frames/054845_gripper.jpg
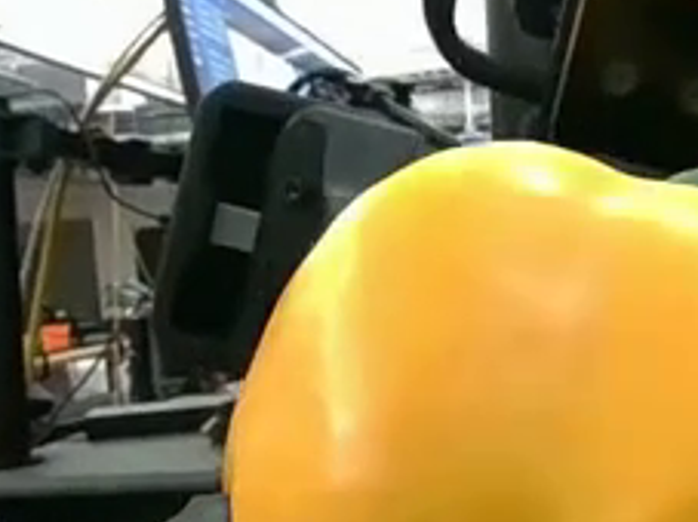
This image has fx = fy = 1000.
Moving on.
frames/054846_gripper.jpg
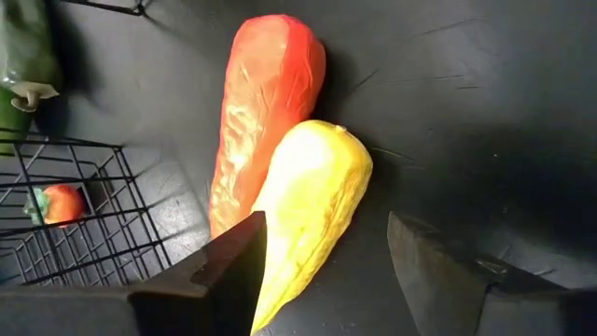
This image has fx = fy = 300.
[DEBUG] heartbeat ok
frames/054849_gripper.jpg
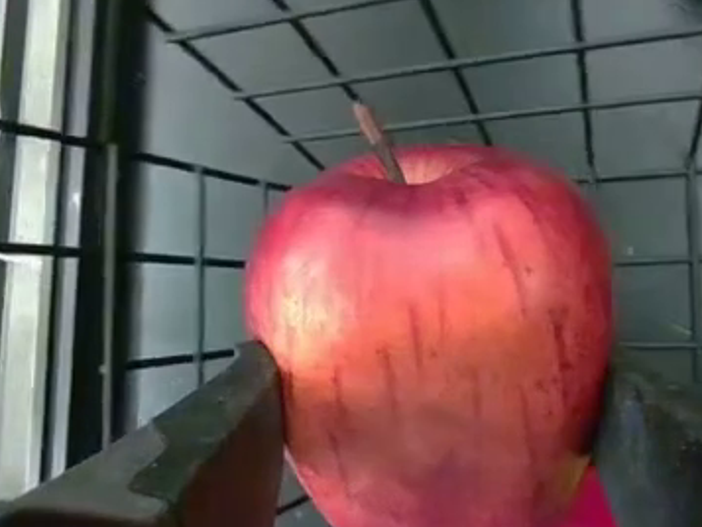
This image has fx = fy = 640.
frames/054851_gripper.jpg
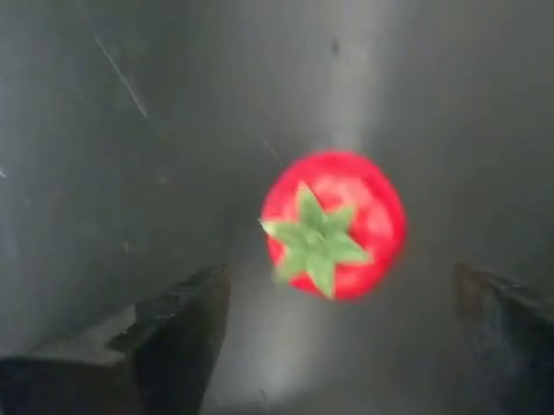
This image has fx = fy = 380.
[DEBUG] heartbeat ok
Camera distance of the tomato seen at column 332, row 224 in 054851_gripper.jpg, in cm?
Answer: ~15.3 centimeters
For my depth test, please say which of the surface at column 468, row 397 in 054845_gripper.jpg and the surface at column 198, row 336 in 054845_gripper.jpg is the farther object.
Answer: the surface at column 198, row 336 in 054845_gripper.jpg
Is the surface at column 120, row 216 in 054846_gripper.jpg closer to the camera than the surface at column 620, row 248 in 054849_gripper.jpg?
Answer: nope
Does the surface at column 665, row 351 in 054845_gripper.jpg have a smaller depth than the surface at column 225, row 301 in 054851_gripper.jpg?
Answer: yep
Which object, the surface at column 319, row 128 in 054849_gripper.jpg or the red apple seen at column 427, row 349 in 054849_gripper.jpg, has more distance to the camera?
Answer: the surface at column 319, row 128 in 054849_gripper.jpg
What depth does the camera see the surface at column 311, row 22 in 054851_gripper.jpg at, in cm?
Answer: ~20.5 centimeters
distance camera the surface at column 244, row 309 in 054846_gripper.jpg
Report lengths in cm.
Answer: ~7.8 centimeters
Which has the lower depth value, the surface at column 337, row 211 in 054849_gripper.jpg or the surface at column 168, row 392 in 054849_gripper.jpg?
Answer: the surface at column 337, row 211 in 054849_gripper.jpg
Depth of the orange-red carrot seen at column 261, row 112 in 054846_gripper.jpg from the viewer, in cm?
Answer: ~11.9 centimeters
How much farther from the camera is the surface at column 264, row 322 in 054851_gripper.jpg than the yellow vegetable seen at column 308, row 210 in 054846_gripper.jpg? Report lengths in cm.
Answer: 11.9 centimeters
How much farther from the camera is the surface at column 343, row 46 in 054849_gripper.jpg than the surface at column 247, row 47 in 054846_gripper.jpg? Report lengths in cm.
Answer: 11.3 centimeters
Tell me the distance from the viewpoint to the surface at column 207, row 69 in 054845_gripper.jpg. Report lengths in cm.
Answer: ~101.2 centimeters
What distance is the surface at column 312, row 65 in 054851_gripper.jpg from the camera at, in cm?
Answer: ~20.8 centimeters
